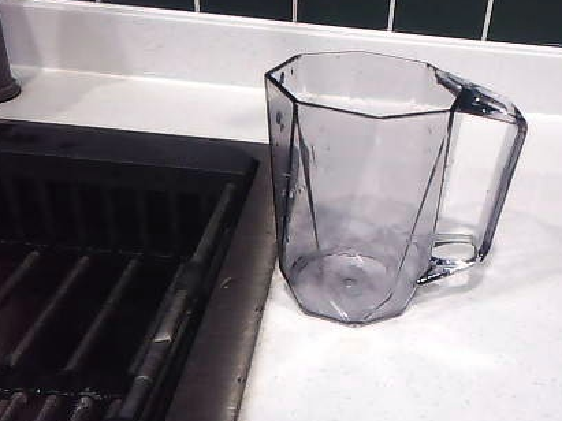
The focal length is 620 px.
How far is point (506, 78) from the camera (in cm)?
51.1
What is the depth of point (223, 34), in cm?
49.4
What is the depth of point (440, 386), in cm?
24.9
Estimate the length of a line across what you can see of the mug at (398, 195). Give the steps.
Physical size ≈ 11.2 cm
Opposite edges: (394, 57), (402, 310)
Apparent size = sqrt((402 - 394)^2 + (310 - 57)^2) = 253 px
